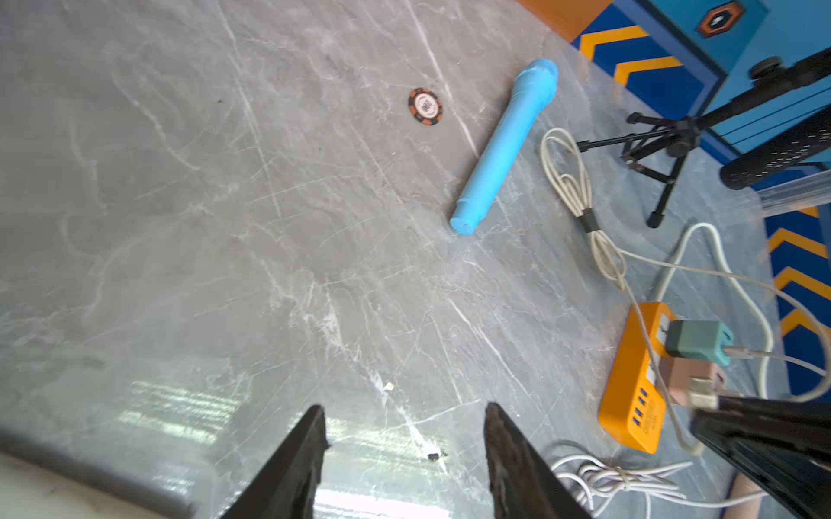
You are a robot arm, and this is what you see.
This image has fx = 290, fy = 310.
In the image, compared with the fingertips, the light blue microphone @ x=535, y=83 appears higher.
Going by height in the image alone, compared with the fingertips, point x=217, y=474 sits lower.
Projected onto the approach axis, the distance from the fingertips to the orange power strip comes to 140 millimeters.
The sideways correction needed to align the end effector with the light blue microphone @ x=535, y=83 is 146 millimeters right.
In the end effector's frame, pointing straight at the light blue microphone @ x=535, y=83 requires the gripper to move up.
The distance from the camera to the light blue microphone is 329 millimeters.
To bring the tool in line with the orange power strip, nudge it right.
